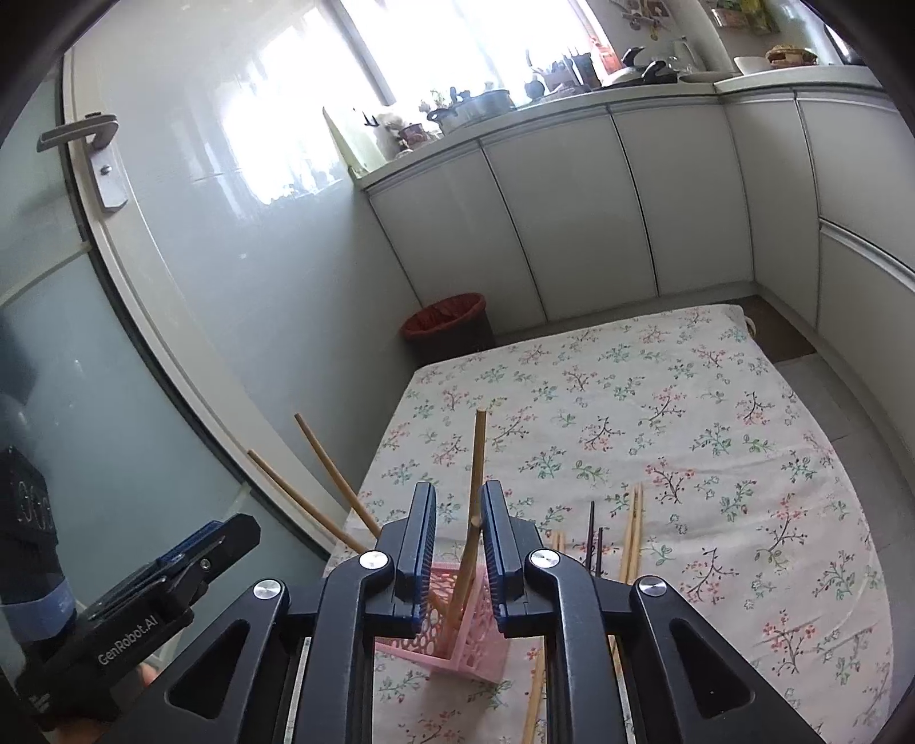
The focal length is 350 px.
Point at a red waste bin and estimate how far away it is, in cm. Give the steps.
Pixel: (449, 329)
Edges: (405, 339), (487, 318)
Apparent span = sqrt((487 - 405)**2 + (339 - 318)**2) = 85 px
Real span ~ 23.4 cm
Depth = focal length * real span / apparent span = 350 * 23.4 / 85 = 96.4 cm
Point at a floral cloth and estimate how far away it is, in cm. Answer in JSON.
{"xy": [684, 432], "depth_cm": 33.8}
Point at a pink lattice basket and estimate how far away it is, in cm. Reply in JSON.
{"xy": [481, 649], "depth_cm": 20.1}
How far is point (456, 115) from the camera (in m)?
0.781
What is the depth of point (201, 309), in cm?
43.2
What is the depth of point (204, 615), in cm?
25.2
